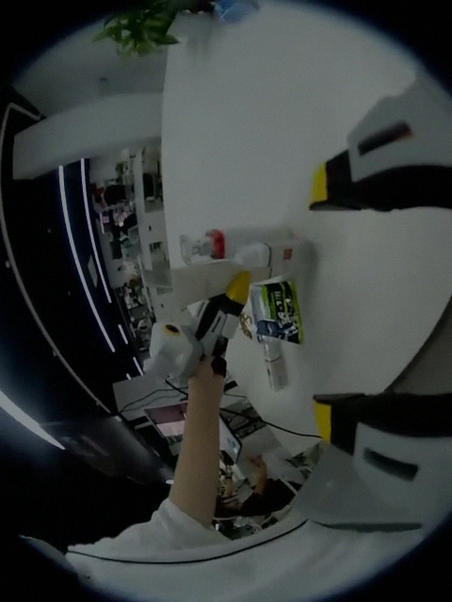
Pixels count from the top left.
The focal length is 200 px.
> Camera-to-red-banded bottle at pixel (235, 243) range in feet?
0.8
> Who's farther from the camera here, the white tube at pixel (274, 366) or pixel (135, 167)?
pixel (135, 167)
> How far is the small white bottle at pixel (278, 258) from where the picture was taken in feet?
0.8
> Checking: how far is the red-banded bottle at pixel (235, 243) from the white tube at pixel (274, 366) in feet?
0.9
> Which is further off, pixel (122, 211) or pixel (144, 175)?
pixel (122, 211)
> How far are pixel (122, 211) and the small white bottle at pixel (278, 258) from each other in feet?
14.5
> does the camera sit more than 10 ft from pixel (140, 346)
Yes.
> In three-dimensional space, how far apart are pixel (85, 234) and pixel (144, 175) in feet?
11.2
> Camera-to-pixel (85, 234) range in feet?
14.6
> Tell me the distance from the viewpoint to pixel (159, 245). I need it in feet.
12.8
